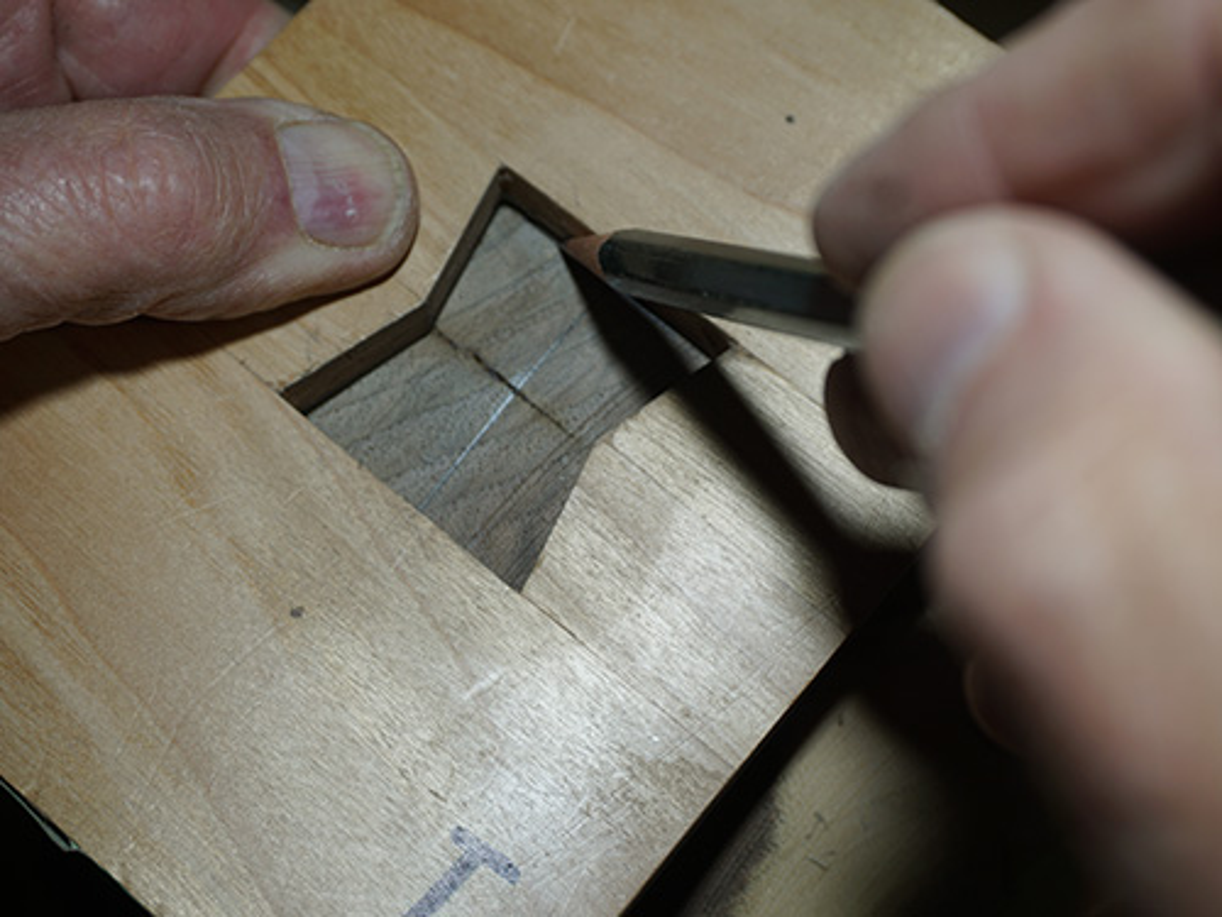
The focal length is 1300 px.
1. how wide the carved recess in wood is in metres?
Roughly 0.024 m.
